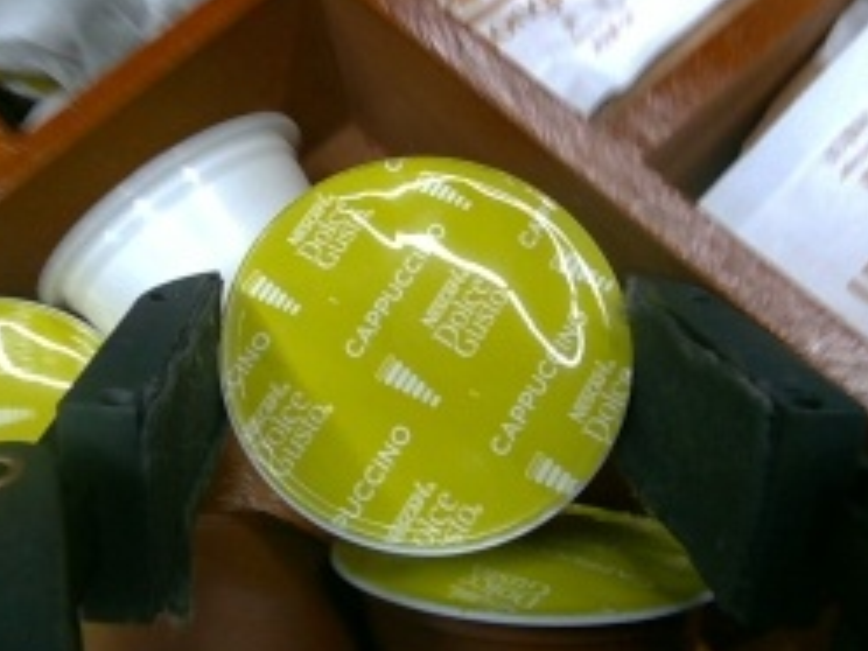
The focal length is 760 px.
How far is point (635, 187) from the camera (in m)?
0.101
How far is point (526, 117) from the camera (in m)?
0.107
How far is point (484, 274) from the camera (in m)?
0.083
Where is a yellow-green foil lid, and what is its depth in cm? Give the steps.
Position in the image: (428, 351)
Endpoints: (222, 355), (631, 355)
Span in pixels = 631 - 222 = 409 px
True span ≈ 4.5 cm
Depth = focal length · true span / span in pixels = 760 · 4.5 / 409 = 8.4 cm
